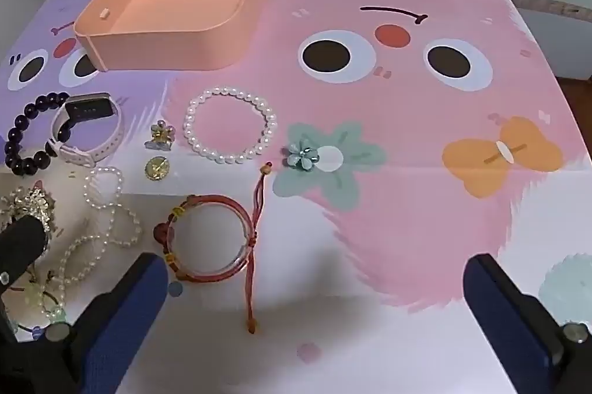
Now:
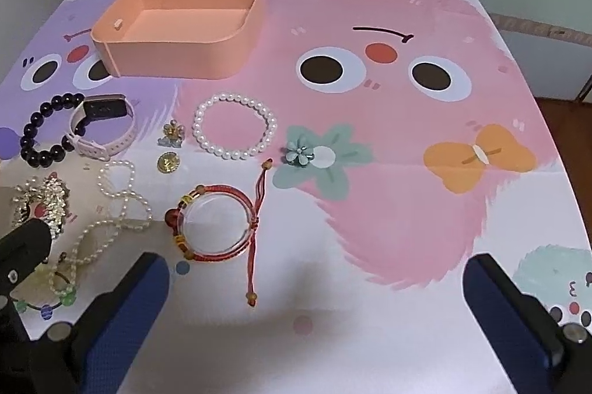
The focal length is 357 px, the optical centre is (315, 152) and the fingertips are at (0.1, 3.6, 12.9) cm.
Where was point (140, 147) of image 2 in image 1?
[127, 151]
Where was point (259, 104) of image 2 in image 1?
[257, 99]
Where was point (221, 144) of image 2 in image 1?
[214, 146]
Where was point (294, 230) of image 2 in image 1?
[298, 244]
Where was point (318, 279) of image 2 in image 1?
[324, 298]
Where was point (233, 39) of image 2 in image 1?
[228, 25]
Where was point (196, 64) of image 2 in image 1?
[189, 54]
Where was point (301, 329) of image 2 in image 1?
[306, 356]
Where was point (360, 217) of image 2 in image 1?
[372, 229]
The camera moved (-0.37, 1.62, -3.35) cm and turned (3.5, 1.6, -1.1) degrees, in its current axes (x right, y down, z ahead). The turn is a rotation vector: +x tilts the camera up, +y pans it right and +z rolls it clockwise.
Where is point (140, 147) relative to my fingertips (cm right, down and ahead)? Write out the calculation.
Match in image 1: (127, 151)
Lens distortion: too large to triangulate
Depth by eye ~ 28.5 cm
Right of the camera ~ -15.3 cm
Down from the camera ~ -0.5 cm
From the fingertips = (right, down, depth) - fingertips = (-15.3, -0.5, 28.5) - (0.1, 3.6, 12.9) = (-15.4, -4.1, 15.6) cm
Would closing now pinch that exact spot? no
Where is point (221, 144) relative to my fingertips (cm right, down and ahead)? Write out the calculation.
Match in image 1: (214, 146)
Lens distortion: small
With the camera's turn undone = (214, 146) rotated by (-3.5, -1.6, 1.1) degrees = (203, 166)
Parallax in y = 166 - 144 = 22 px
Pixels from centre = 166 - 152 = 14 px
Depth = (focal length * move down - pixels from centre * move ahead) / parallax = (357 * 1.62 - 14 * (-3.35)) / 22 = (578.34 - (-46.9)) / 22 = 625.24 / 22 = 28.4 cm
Right of the camera ~ -7.7 cm
Down from the camera ~ -0.7 cm
From the fingertips = (right, down, depth) - fingertips = (-7.7, -0.7, 28.4) - (0.1, 3.6, 12.9) = (-7.8, -4.3, 15.5) cm
Would closing now pinch that exact spot? no
